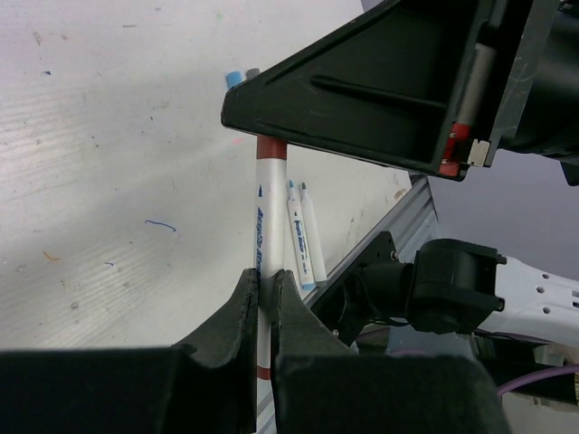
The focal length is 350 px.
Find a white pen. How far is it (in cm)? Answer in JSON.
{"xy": [317, 257], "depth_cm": 37.3}
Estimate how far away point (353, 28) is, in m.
0.121
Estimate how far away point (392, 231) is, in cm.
52.4
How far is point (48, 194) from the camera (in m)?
0.205
